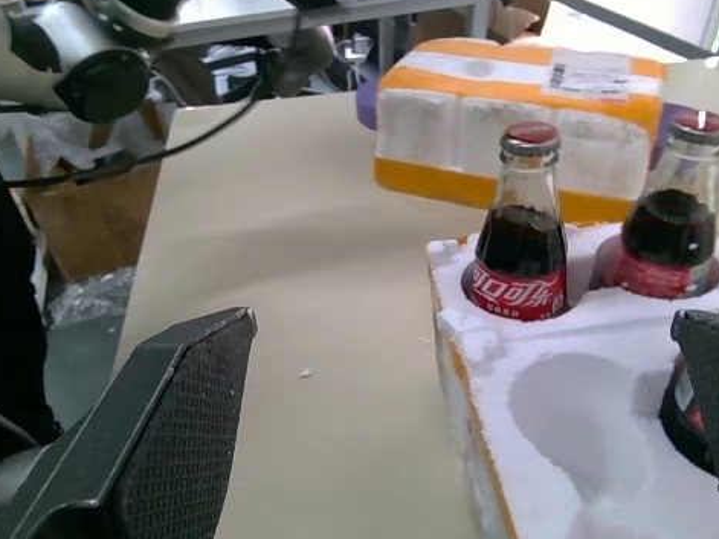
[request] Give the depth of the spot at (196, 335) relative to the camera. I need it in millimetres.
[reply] Estimated at 82 millimetres.
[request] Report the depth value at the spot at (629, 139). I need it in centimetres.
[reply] Close to 49.2 centimetres.
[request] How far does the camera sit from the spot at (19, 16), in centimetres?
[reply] Roughly 39.0 centimetres.
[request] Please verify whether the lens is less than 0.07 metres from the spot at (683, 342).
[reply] no
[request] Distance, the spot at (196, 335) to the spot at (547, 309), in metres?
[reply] Somewhere around 0.260 metres.
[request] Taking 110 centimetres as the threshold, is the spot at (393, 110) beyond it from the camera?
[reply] no
